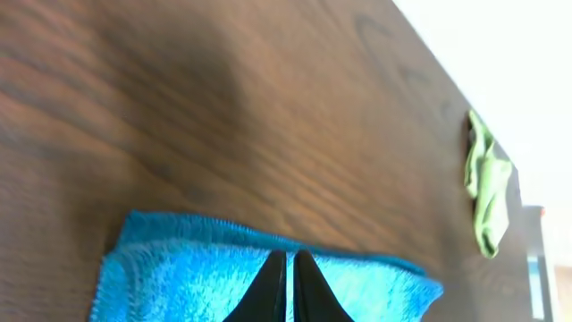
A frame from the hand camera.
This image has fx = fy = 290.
1. distance from camera to the surface at (x=453, y=174) (millimeters)?
485
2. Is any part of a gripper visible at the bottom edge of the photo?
Yes, dark gripper tips are visible at the bottom edge.
3. Who's closer to the camera, the surface at (x=419, y=88) or the surface at (x=118, y=267)?
surface at (x=118, y=267)
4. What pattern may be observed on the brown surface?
Streaked wood grain
5. What's the camera's distance to the cloth at pixel (x=187, y=282) (millimeters)?
160
6. In this picture, how far from the camera is the surface at (x=4, y=217) (millimeters)?
119
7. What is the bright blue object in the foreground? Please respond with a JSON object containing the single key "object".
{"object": "cloth"}
